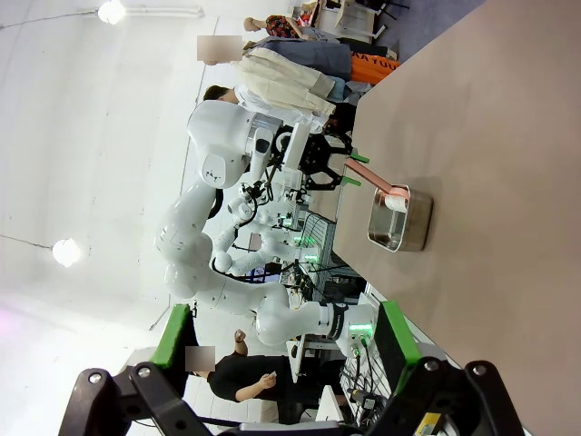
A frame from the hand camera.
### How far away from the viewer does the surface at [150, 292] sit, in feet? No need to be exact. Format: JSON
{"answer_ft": 15}

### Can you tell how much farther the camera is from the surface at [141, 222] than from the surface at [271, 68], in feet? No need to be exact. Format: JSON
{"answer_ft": 9}

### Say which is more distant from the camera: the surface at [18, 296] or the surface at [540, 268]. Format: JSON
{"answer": "surface at [18, 296]"}

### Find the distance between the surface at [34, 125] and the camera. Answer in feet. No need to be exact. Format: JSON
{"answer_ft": 12}

